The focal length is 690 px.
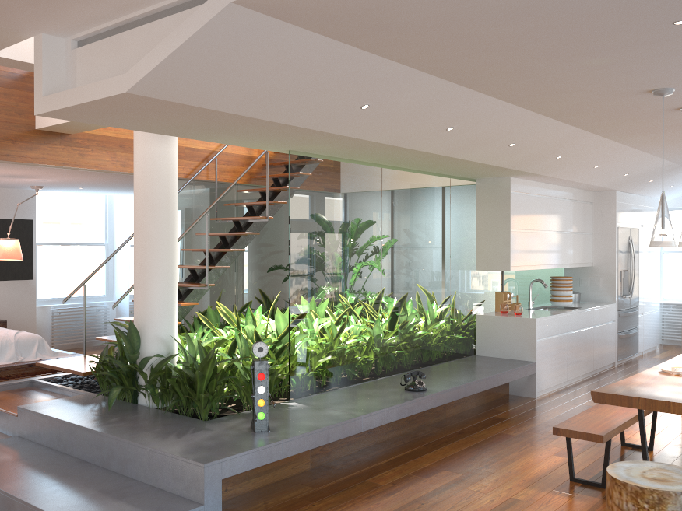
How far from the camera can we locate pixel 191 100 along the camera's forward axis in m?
3.50

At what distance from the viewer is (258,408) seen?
4.35 metres

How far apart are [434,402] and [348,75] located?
2.89 metres

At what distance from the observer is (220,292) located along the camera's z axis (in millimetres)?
7862

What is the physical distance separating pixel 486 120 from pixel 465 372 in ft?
8.26

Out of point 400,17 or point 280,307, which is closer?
point 400,17

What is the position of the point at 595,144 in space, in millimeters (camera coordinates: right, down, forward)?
(2358, -1030, 6455)

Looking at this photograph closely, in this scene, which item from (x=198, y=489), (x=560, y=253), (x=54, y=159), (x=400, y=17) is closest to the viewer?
(x=400, y=17)

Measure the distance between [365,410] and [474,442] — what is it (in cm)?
107

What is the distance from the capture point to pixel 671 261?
11094mm

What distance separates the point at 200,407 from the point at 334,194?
79.6 inches

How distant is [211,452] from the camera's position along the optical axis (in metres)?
3.89

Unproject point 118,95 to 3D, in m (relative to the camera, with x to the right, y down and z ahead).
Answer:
(-1.07, -0.77, 3.30)

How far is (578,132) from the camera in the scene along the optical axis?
19.5ft

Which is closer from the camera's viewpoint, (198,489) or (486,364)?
(198,489)

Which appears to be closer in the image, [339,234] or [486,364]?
[339,234]

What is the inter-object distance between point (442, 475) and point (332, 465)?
76 centimetres

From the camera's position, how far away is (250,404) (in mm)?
5198

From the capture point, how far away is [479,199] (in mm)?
7436

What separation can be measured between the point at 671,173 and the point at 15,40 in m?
7.81

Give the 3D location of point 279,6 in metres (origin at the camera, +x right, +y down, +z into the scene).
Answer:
(-0.25, -1.03, 2.83)

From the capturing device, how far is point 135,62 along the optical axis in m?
3.41

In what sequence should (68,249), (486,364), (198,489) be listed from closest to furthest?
1. (198,489)
2. (486,364)
3. (68,249)
